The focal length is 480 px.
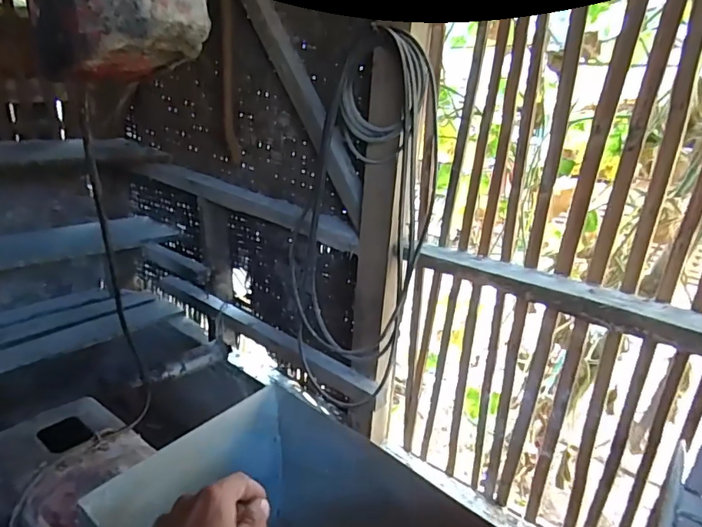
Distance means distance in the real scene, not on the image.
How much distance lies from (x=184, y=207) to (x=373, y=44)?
3.078 feet

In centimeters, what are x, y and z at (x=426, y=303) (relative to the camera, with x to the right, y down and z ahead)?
(18.4, 9.6, 116.7)

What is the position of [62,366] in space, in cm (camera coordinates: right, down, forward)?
(-96.0, 34.1, 160.2)

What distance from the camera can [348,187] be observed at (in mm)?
1131

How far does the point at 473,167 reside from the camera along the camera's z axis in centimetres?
100.1

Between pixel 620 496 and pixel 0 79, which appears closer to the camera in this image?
pixel 620 496

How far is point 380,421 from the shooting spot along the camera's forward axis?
132.4 cm

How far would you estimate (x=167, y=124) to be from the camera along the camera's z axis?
5.071ft

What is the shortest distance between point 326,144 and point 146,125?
2.840ft

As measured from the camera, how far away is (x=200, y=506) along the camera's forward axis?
1.093ft

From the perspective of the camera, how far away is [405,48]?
0.891 meters

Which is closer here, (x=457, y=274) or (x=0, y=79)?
(x=457, y=274)

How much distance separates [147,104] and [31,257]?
0.597 metres

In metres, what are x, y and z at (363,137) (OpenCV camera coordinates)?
(0.027, -0.264, 1.011)

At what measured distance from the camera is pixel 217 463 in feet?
1.600

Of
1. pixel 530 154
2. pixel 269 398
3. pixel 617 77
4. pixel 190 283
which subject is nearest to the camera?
pixel 269 398

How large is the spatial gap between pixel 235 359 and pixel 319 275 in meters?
0.529

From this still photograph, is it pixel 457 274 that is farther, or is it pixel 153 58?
pixel 457 274

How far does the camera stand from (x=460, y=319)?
114.4cm

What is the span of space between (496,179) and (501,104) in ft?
0.483

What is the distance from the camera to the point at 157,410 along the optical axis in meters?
1.537

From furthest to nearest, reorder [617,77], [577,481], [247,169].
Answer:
[247,169]
[577,481]
[617,77]

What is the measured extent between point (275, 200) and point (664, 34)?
0.924 m
